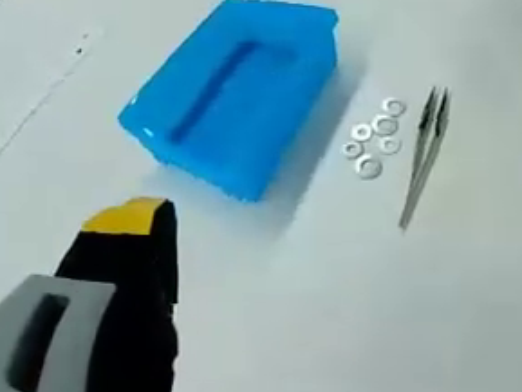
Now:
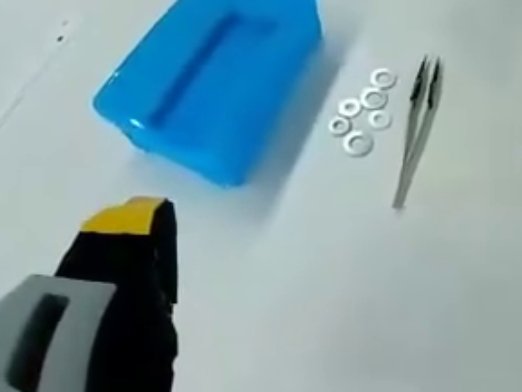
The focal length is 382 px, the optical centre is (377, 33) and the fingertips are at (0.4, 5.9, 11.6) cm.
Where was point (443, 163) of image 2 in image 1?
[449, 187]
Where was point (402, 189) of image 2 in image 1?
[408, 211]
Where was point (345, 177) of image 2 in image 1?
[356, 198]
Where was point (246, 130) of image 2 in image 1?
[264, 150]
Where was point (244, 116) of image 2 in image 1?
[263, 138]
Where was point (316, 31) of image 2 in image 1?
[332, 60]
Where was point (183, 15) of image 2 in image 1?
[205, 39]
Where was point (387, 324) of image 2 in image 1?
[392, 336]
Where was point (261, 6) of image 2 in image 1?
[280, 34]
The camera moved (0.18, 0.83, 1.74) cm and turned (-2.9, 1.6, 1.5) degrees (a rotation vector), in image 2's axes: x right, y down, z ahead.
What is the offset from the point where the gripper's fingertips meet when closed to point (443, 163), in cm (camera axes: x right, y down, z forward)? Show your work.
Same point in image 1: (449, 187)
Lens distortion: too large to triangulate
Estimated depth ≈ 22.5 cm
Right of the camera ≈ 4.1 cm
Down from the camera ≈ 8.1 cm
Offset = (right, down, depth) − fingertips = (4.1, 8.1, 22.5) − (0.4, 5.9, 11.6) = (3.7, 2.2, 10.9) cm
Between the fingers? no
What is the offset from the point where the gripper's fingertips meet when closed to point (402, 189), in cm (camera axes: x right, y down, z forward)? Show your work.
Same point in image 1: (408, 211)
Lens distortion: too large to triangulate
Estimated depth ≈ 21.4 cm
Right of the camera ≈ 1.5 cm
Down from the camera ≈ 9.4 cm
Offset = (right, down, depth) − fingertips = (1.5, 9.4, 21.4) − (0.4, 5.9, 11.6) = (1.1, 3.5, 9.8) cm
Between the fingers? no
